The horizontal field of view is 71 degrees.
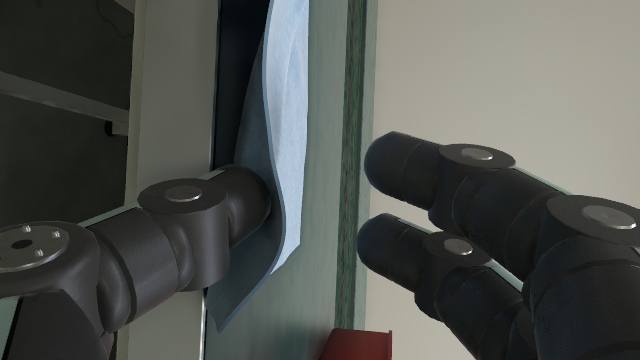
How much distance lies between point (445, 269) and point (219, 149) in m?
0.093

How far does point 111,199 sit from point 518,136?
3.855 feet

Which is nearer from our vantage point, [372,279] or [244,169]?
[244,169]

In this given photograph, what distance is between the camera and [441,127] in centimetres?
124.2

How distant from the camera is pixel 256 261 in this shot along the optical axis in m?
0.144

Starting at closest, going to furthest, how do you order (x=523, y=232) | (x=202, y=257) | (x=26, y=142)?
(x=523, y=232) < (x=202, y=257) < (x=26, y=142)

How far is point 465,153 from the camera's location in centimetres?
12.5

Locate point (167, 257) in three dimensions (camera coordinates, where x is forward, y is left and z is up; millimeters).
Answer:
(107, 37, -19)

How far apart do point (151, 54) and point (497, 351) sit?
15.2cm

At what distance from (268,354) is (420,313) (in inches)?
41.99

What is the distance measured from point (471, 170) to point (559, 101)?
1.249 m

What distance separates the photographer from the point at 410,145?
0.135 meters

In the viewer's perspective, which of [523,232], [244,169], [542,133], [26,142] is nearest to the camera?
[523,232]

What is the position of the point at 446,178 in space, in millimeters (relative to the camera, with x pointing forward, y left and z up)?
(123, -35, 0)

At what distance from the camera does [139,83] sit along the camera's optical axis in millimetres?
228

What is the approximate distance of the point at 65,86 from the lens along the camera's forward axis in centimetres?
112.1

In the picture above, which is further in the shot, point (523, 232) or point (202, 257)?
point (202, 257)

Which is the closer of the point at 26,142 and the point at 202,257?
the point at 202,257

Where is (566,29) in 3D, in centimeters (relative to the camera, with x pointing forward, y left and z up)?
(119.6, -66.2, 40.4)

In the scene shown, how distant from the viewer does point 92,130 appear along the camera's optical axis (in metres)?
1.226

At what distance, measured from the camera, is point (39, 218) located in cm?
105.5

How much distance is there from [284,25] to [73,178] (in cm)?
118.3

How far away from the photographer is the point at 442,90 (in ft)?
4.083
